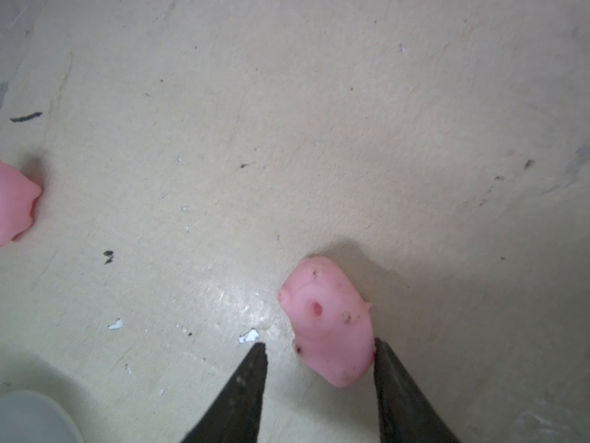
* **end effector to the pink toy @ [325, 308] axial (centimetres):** 0.9
